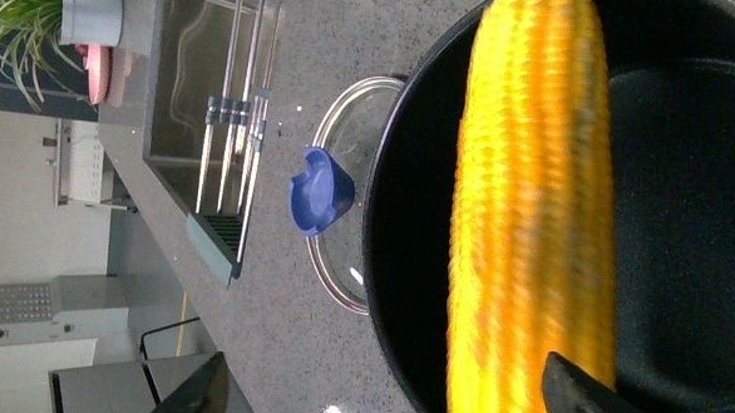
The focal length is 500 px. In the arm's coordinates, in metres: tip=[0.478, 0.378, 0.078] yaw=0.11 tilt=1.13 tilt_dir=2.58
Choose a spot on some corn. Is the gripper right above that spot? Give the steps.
Corn: at (532, 290)
Where the gripper would land: (577, 346)
Error right in the picture ~ -0.008 m
Error up in the picture ~ 0.016 m
Picture right, in the arm's axes = (cos(yaw), sin(yaw)) = (cos(0.11), sin(0.11)) = (0.994, 0.110)
Picture up, in the arm's axes = (-sin(yaw), cos(yaw)) = (-0.110, 0.994)
Move = error right * picture right + error up * picture up = -0.008 * (0.994, 0.110) + 0.016 * (-0.110, 0.994) = (-0.010, 0.015) m
Target = tip + move = (0.478, 0.378) + (-0.010, 0.015) = (0.468, 0.393) m
Length of the move = sqrt((-0.010)**2 + 0.015**2) = 0.018 m
Lined up (within 0.02 m)? 0.018 < 0.02, so yes
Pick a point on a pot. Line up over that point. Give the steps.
Pot: at (666, 16)
Where the gripper would land: (577, 346)
Error right in the picture ~ 0.009 m
Error up in the picture ~ 0.102 m
Picture right, in the arm's axes = (cos(yaw), sin(yaw)) = (cos(0.11), sin(0.11)) = (0.994, 0.110)
Picture up, in the arm's axes = (-sin(yaw), cos(yaw)) = (-0.110, 0.994)
Move = error right * picture right + error up * picture up = 0.009 * (0.994, 0.110) + 0.102 * (-0.110, 0.994) = (-0.002, 0.102) m
Target = tip + move = (0.478, 0.378) + (-0.002, 0.102) = (0.476, 0.480) m
Length of the move = sqrt((-0.002)**2 + 0.102**2) = 0.102 m
Lined up already (within 0.02 m)? 0.102 >= 0.02, so no
